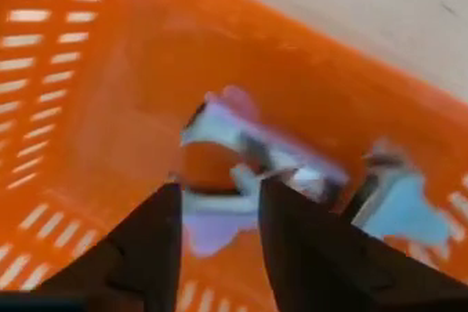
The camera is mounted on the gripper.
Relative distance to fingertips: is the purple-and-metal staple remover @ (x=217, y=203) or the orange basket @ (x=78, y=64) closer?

purple-and-metal staple remover

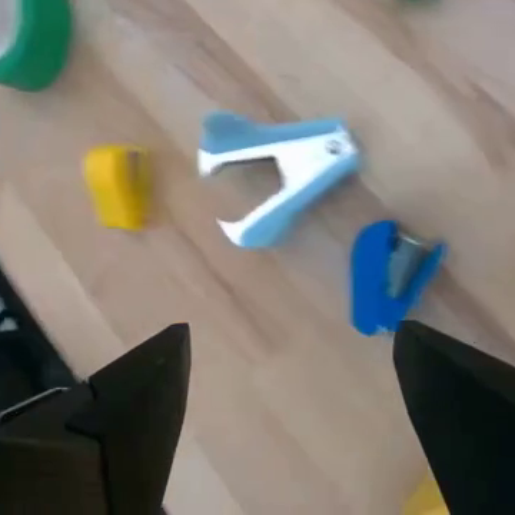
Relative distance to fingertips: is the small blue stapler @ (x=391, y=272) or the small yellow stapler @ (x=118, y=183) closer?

small blue stapler

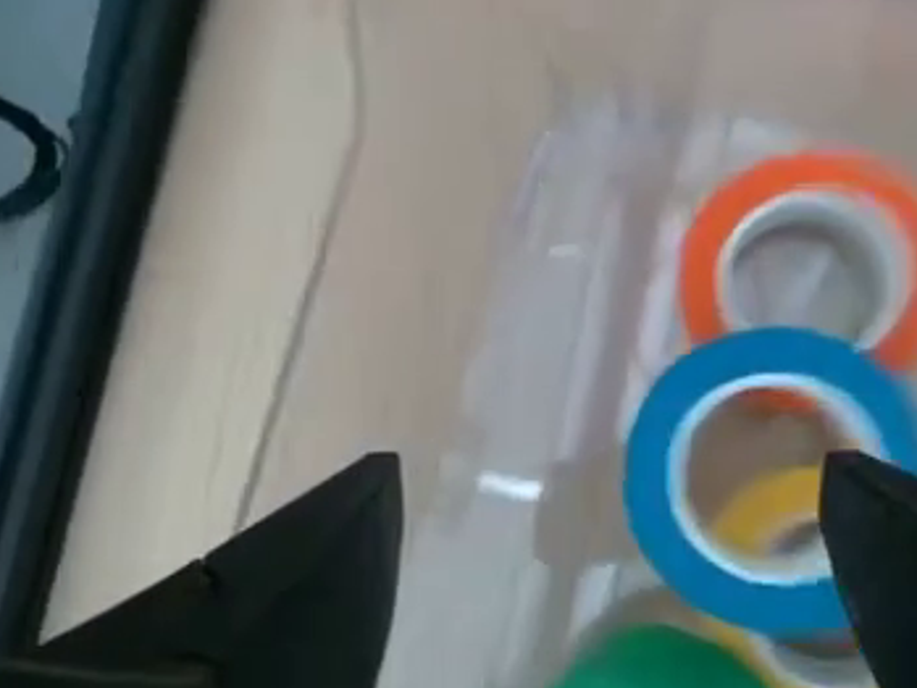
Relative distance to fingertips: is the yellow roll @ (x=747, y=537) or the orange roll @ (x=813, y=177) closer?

yellow roll

